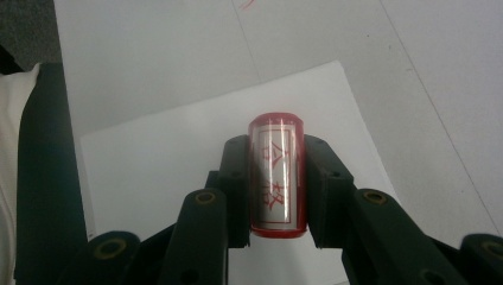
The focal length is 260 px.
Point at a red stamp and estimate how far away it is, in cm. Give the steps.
Pixel: (277, 178)
Endpoints: (276, 113), (279, 237)
Apparent size = √((279 − 276)² + (237 − 113)²) = 124 px
Real size ≈ 4.3 cm
Distance = focal length × real size / apparent size = 260 × 4.3 / 124 = 9.0 cm
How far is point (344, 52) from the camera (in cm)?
15.5
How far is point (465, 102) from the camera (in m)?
0.148
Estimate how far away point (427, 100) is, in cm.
14.8
